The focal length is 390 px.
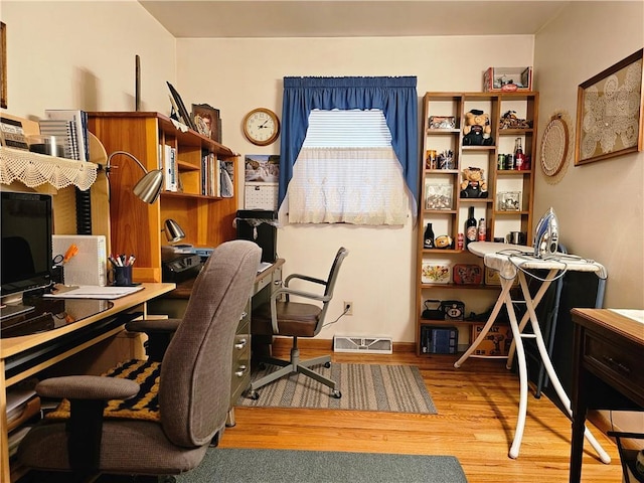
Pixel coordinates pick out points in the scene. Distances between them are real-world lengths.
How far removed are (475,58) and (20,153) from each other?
10.1 feet

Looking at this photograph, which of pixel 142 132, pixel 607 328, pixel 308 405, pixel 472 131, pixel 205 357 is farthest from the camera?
pixel 472 131

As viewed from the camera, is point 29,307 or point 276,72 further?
point 276,72

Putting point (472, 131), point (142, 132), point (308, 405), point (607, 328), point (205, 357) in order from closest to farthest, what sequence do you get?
1. point (205, 357)
2. point (607, 328)
3. point (142, 132)
4. point (308, 405)
5. point (472, 131)

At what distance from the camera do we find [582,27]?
2.48m

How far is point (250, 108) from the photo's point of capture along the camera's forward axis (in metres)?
3.26

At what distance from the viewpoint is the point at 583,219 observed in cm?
241

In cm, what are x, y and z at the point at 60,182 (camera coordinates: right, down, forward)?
(-110, -25, 164)

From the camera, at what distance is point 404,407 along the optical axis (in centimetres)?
234

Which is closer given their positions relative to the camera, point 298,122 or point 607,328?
point 607,328

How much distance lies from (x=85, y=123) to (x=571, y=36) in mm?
2979

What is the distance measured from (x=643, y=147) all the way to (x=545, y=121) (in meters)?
1.07

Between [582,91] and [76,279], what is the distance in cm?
302

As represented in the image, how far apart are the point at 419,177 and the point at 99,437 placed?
2737 mm

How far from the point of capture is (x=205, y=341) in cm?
107

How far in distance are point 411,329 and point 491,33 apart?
245 cm

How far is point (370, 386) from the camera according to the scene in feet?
8.57

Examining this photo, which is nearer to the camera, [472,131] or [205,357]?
[205,357]

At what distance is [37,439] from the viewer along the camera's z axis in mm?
1087

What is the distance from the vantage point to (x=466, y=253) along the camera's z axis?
321cm

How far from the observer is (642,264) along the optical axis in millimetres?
1912

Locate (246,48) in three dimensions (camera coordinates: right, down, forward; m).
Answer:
(-0.63, -1.59, 3.22)

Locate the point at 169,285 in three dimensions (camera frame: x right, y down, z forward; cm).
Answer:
(-75, 22, 192)
